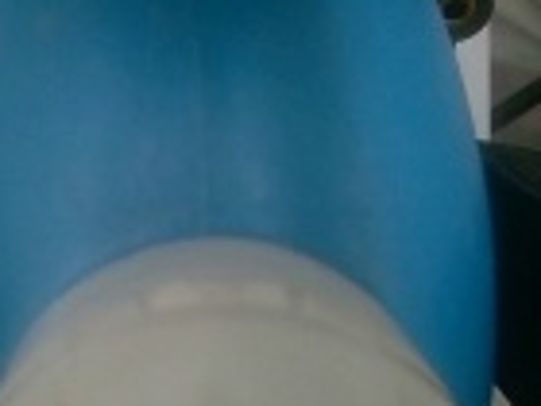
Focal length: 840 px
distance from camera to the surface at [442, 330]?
~71 mm

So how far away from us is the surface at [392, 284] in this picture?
~68 mm

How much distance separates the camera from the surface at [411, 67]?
~72 mm

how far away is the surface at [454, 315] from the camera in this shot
~72 mm

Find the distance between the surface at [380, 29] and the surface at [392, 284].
~21 mm

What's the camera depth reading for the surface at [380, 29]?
~70 mm

